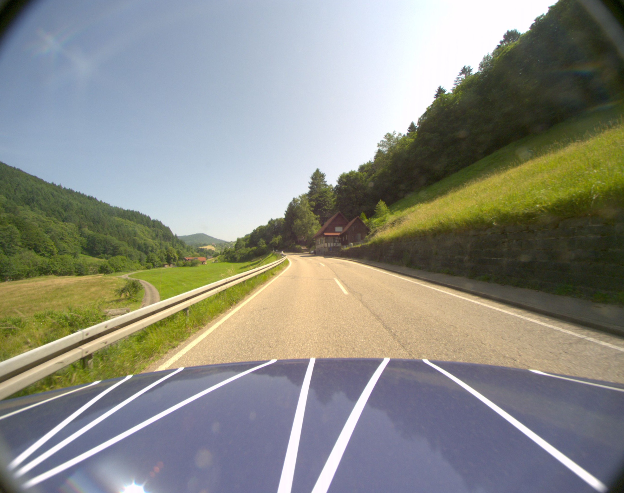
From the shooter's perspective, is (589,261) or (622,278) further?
(589,261)

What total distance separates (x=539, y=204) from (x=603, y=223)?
77.2 inches

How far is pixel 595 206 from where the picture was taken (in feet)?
17.2

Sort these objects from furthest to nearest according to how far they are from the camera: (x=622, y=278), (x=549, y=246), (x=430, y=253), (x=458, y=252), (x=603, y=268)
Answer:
1. (x=430, y=253)
2. (x=458, y=252)
3. (x=549, y=246)
4. (x=603, y=268)
5. (x=622, y=278)

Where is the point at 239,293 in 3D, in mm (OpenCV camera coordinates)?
(-2429, 1472, 7194)

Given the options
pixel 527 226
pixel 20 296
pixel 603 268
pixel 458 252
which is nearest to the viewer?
pixel 603 268

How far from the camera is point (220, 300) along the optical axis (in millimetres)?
5847

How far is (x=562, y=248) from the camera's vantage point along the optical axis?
5774mm

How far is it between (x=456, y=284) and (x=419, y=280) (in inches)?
71.5

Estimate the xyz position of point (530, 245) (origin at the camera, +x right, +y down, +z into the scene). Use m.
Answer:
(6.56, -0.10, 6.62)

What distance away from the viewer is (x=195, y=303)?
485 centimetres

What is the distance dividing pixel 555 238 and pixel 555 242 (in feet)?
0.34

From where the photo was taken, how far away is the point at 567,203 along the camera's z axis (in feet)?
19.1

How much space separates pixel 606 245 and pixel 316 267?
1543 centimetres

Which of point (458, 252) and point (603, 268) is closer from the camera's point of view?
point (603, 268)

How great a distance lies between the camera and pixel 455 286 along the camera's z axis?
802 cm

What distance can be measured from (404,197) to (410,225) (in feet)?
174

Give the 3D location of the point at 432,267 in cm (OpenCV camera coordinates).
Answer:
(627, 97, 1150)

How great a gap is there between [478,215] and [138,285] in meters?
62.6

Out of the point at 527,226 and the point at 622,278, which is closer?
the point at 622,278

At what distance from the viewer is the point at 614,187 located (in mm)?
4976

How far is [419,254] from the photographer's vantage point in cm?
1321

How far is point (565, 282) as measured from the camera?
560 cm
